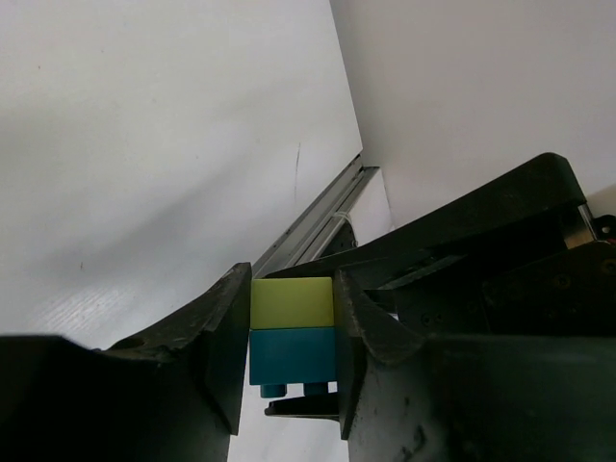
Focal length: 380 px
Q: Depth of the teal lego located at (291, 332) from the viewer?
[A] 0.26 m
[B] 0.14 m
[C] 0.04 m
[D] 0.07 m
A: [B]
Q: Which one is closer to the lens, the spot at (136, 48) or the spot at (12, 243), in this image?
[A] the spot at (12, 243)
[B] the spot at (136, 48)
A: [A]
Q: I need to know which of the spot at (234, 34) and the spot at (191, 207) is farther from the camera.
[A] the spot at (191, 207)
[B] the spot at (234, 34)
A: [B]
Q: Tell me if the spot at (385, 192) is farther away than the spot at (38, 302).
[A] No
[B] Yes
A: [B]
Q: what depth is the spot at (368, 187) at
[A] 1.44 m
[B] 0.72 m
A: [B]
Q: Kindly provide the distance between the spot at (12, 243) and the teal lego located at (291, 332).
[A] 0.37 m
[B] 0.11 m
[C] 0.06 m
[D] 0.20 m
A: [D]
